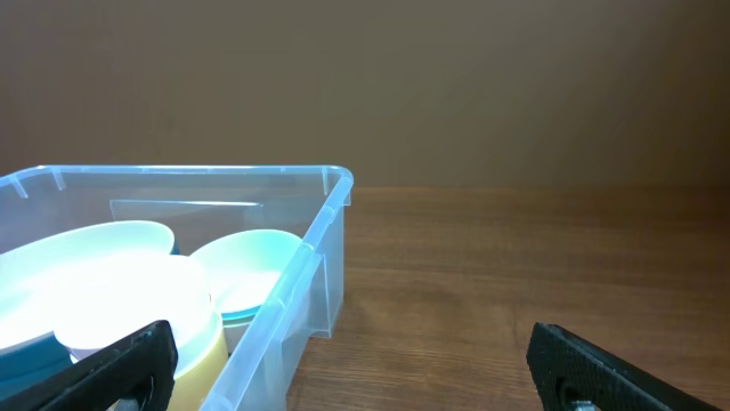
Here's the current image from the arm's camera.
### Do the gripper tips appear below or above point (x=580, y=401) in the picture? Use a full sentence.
In the picture, the gripper tips are above point (x=580, y=401).

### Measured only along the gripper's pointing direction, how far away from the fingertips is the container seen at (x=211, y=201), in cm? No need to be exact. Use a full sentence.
Depth-wise, along the approach, the container seen at (x=211, y=201) lies in front of the fingers by 28 cm.

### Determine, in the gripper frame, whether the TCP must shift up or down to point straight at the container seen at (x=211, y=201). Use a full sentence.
For pointing at the container seen at (x=211, y=201), the required vertical shift in the gripper frame is down.

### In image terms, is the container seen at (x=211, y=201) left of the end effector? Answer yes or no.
yes

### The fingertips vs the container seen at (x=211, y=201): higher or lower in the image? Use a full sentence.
The fingertips are lower in the image.

